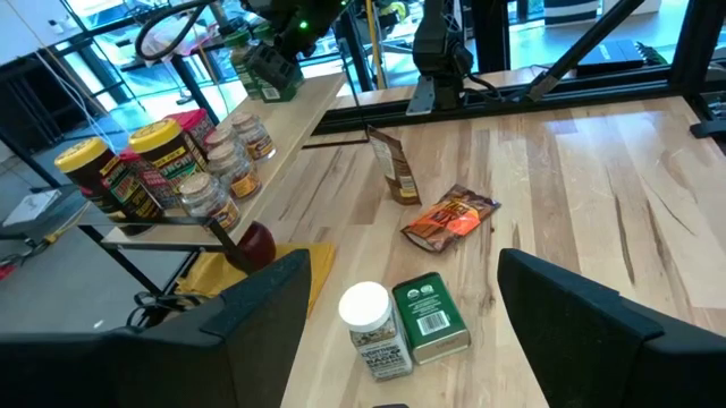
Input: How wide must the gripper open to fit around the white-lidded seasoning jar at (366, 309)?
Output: Around 46 mm across.
